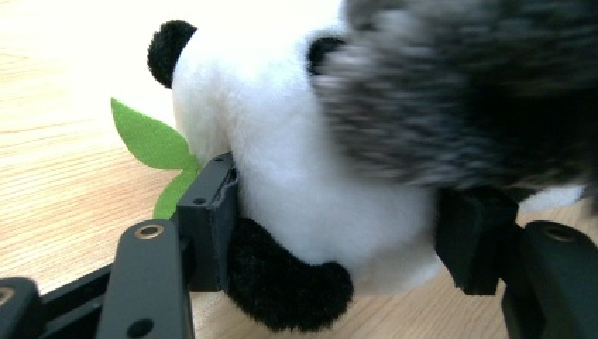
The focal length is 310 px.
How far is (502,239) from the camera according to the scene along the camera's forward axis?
0.223 ft

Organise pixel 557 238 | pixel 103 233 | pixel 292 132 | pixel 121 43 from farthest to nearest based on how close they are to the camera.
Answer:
pixel 121 43 → pixel 103 233 → pixel 292 132 → pixel 557 238

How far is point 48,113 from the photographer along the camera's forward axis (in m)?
0.163

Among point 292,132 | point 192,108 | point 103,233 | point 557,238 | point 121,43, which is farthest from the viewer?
point 121,43

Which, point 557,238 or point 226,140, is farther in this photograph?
point 226,140

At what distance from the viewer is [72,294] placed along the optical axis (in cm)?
6.0

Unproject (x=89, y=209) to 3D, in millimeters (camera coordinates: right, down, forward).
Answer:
(-94, 18, 136)

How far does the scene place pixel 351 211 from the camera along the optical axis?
0.087 meters

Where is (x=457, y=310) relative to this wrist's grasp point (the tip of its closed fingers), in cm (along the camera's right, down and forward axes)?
(6.8, 6.1, 3.4)

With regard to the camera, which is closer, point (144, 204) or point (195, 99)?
point (195, 99)

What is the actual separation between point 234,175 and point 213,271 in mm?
28

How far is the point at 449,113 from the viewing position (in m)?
0.071

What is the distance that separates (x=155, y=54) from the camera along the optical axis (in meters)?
0.115

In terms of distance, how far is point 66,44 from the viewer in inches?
7.87

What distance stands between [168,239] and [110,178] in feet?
0.344

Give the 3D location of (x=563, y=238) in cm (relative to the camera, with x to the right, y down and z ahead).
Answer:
(5.4, 1.4, 6.2)

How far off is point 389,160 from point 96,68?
7.88 inches

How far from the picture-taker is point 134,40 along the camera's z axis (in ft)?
0.720

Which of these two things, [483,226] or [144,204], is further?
[144,204]

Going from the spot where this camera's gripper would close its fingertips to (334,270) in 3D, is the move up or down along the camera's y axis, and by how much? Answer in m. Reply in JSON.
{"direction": "down", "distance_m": 0.018}

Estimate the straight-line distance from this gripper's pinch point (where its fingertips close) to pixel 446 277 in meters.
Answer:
0.093

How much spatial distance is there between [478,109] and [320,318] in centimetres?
6.2

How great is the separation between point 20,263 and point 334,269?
0.404 ft

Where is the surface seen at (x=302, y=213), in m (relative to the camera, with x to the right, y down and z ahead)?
(0.001, 0.012, 0.083)

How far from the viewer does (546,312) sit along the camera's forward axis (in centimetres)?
5.1

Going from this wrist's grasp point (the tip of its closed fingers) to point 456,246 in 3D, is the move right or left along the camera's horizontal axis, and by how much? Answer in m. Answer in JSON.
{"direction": "right", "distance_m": 0.029}

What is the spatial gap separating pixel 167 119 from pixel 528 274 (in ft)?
0.586
